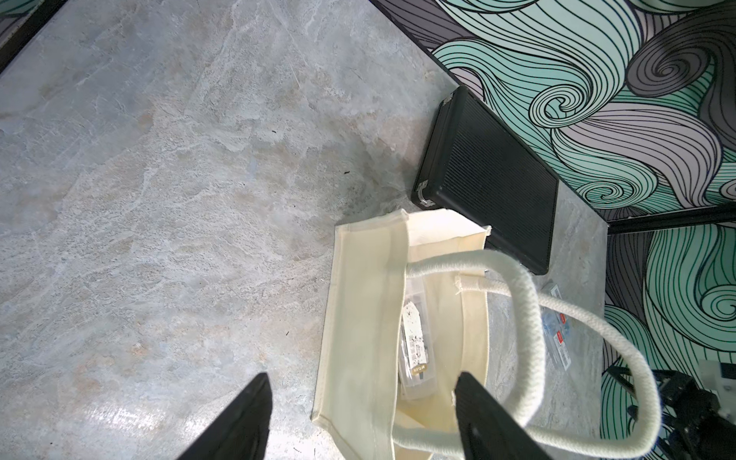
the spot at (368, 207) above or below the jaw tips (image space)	Above.
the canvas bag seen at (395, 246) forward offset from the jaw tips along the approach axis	151 millimeters.
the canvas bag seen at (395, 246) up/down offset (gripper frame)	Down by 32 millimeters.
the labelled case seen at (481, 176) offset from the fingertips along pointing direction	372 millimeters.
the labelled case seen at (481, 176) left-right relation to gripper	Right.
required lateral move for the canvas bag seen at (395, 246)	Right.
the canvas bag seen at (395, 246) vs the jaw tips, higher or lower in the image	Higher.
